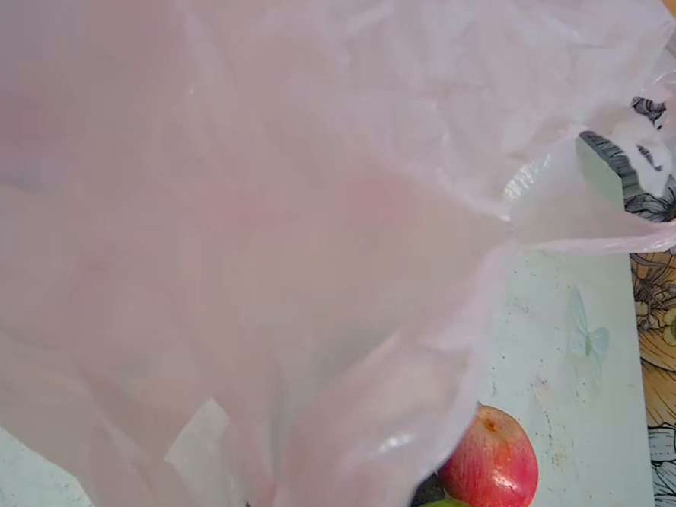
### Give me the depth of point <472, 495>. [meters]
around 0.322 meters

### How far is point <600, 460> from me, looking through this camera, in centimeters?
around 62.2 centimeters

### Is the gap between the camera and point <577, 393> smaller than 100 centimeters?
yes

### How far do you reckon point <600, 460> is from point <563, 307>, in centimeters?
around 16.9 centimeters

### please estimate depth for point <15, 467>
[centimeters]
around 22.8 centimeters

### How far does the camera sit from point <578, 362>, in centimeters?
around 63.1 centimeters

